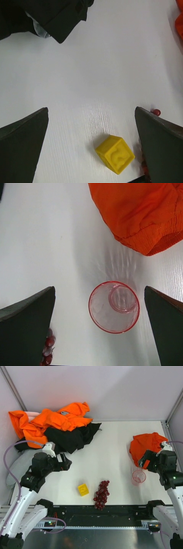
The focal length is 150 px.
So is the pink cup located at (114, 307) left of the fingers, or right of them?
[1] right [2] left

1

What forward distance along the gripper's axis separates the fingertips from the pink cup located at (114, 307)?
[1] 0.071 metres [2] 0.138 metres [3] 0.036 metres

1

